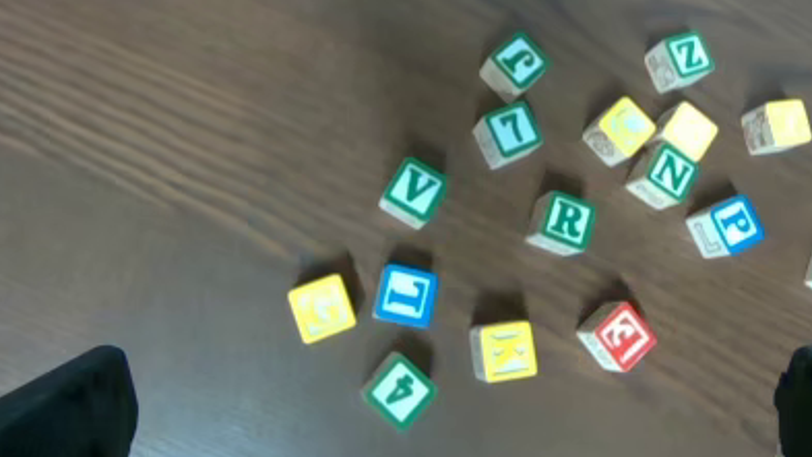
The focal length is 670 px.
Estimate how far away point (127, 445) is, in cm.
9.6
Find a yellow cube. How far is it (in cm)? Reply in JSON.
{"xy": [319, 300], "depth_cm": 37.0}
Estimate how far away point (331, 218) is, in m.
0.412
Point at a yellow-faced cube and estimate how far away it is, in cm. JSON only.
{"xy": [498, 342], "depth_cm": 38.2}
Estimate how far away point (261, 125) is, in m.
0.418
